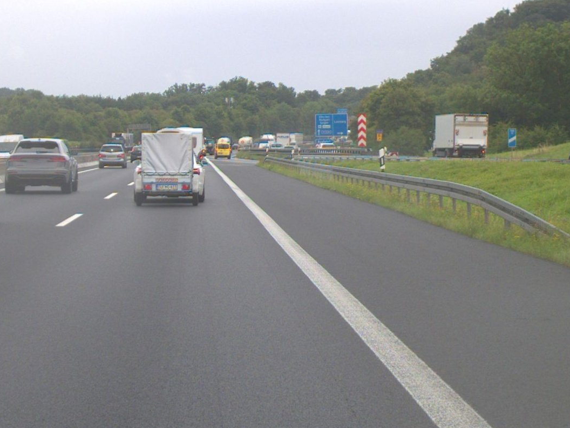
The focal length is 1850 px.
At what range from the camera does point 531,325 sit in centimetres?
1570

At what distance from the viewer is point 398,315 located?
1624cm

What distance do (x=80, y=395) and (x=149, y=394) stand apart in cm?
42

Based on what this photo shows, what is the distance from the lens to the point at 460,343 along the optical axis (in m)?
14.4

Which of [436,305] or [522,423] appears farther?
[436,305]

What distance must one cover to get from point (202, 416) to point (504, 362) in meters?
3.30

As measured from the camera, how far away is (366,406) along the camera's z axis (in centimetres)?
1079

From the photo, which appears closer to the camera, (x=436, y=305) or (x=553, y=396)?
(x=553, y=396)

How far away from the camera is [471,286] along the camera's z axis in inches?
789

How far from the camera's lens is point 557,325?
15.7 metres

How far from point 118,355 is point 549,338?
11.4 feet

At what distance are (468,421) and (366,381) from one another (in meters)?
1.84

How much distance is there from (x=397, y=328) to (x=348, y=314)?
4.20 feet

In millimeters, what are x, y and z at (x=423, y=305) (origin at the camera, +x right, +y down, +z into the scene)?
(1320, 862, 17661)

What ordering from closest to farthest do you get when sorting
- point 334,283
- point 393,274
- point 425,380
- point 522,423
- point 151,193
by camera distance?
point 522,423
point 425,380
point 334,283
point 393,274
point 151,193

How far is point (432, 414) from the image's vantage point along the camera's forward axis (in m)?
10.7

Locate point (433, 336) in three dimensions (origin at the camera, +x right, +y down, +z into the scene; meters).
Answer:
(1.18, 0.96, 14.76)

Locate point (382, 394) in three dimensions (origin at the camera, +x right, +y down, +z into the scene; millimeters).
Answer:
(601, 1097, 11415)

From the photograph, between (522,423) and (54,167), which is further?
(54,167)

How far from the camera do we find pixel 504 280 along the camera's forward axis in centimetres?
2066

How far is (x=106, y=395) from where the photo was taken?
1116 centimetres

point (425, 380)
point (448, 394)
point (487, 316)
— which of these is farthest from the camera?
point (487, 316)

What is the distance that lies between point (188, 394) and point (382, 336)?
3923 millimetres
